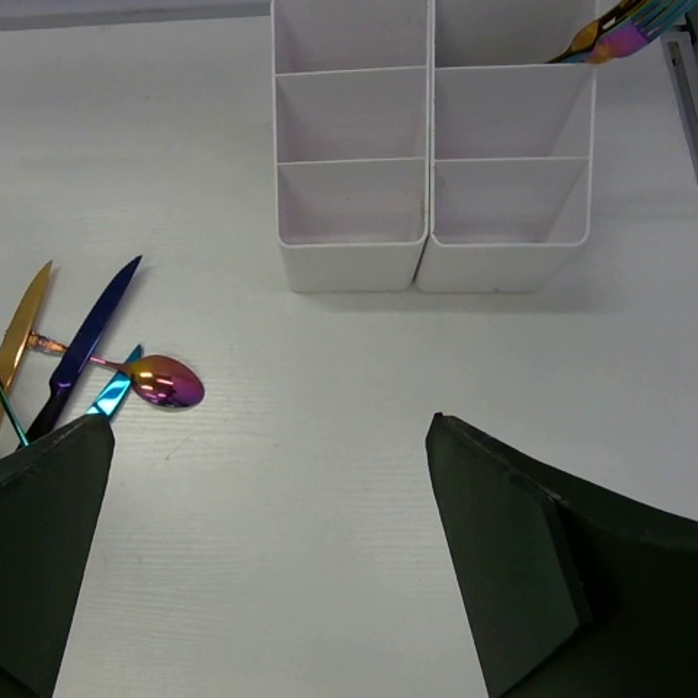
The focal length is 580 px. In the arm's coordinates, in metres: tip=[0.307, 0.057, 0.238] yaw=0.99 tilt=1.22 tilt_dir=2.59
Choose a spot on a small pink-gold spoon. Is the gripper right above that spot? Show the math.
Small pink-gold spoon: at (166, 380)
Where the gripper would land: (303, 508)
Offset right in the image ~ -0.093 m
Offset up in the image ~ 0.086 m
Image right, in the arm's axes = (cos(yaw), sin(yaw)) = (cos(0.99), sin(0.99)) = (0.549, 0.836)
Image up, in the arm's axes = (-sin(yaw), cos(yaw)) = (-0.836, 0.549)
Move = offset right * image right + offset up * image up = -0.093 * (0.549, 0.836) + 0.086 * (-0.836, 0.549) = (-0.123, -0.031) m
Target = tip + move = (0.307, 0.057) + (-0.123, -0.031) = (0.184, 0.026) m
Length of the move = sqrt((-0.123)**2 + (-0.031)**2) = 0.127 m
Lined up (within 0.02 m)? 0.127 >= 0.02, so no
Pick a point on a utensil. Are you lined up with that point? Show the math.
Utensil: at (612, 29)
Where the gripper would land: (303, 508)
Offset right in the image ~ 0.180 m
Offset up in the image ~ 0.236 m
Image right, in the arm's axes = (cos(yaw), sin(yaw)) = (cos(0.99), sin(0.99)) = (0.549, 0.836)
Image up, in the arm's axes = (-sin(yaw), cos(yaw)) = (-0.836, 0.549)
Move = offset right * image right + offset up * image up = 0.180 * (0.549, 0.836) + 0.236 * (-0.836, 0.549) = (-0.098, 0.280) m
Target = tip + move = (0.307, 0.057) + (-0.098, 0.280) = (0.209, 0.337) m
Length of the move = sqrt((-0.098)**2 + 0.280**2) = 0.297 m
Lined up (within 0.02 m)? 0.297 >= 0.02, so no
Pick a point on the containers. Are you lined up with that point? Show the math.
Containers: at (352, 262)
Where the gripper would land: (303, 508)
Offset right in the image ~ 0.039 m
Offset up in the image ~ 0.151 m
Image right, in the arm's axes = (cos(yaw), sin(yaw)) = (cos(0.99), sin(0.99)) = (0.549, 0.836)
Image up, in the arm's axes = (-sin(yaw), cos(yaw)) = (-0.836, 0.549)
Move = offset right * image right + offset up * image up = 0.039 * (0.549, 0.836) + 0.151 * (-0.836, 0.549) = (-0.105, 0.116) m
Target = tip + move = (0.307, 0.057) + (-0.105, 0.116) = (0.202, 0.173) m
Length of the move = sqrt((-0.105)**2 + 0.116**2) = 0.156 m
Lined up (within 0.02 m)? 0.156 >= 0.02, so no
